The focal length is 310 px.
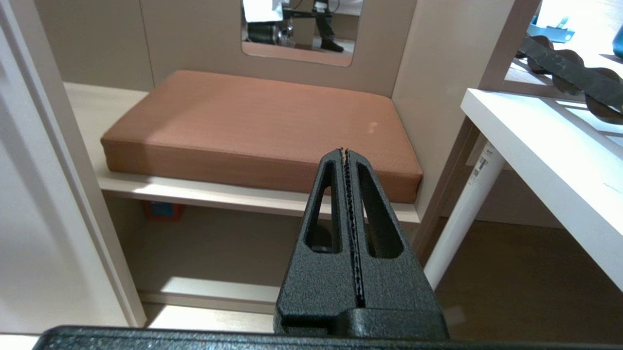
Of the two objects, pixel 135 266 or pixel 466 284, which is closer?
pixel 135 266

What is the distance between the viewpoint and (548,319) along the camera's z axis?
101.0 cm

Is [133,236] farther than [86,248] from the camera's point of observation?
Yes

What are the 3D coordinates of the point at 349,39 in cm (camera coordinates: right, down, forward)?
(11.0, -41.7, 93.2)

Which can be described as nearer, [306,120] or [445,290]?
[306,120]

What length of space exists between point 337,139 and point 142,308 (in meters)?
0.677

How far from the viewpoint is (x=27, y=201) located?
0.536m

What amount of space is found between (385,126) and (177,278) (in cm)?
72.3

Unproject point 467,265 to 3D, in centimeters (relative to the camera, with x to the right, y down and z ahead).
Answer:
(56.3, 31.9, 112.9)

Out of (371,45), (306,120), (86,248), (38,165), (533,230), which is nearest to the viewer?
(38,165)

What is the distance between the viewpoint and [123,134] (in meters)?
0.642

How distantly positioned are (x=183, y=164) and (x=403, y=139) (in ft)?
1.694

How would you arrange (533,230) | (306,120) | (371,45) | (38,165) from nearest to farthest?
(38,165) < (306,120) < (371,45) < (533,230)

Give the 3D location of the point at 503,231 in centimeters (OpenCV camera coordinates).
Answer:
(79.7, 22.3, 130.2)

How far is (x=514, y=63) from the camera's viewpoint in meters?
0.591

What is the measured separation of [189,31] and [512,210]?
1490mm

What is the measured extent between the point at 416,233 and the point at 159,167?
578 mm

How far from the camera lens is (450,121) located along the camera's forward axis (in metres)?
0.579

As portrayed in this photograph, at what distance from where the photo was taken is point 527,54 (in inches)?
22.03

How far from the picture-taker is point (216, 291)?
0.881 m

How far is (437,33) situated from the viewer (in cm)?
68.6

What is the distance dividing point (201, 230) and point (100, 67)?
608mm

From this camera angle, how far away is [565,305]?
106.0 centimetres
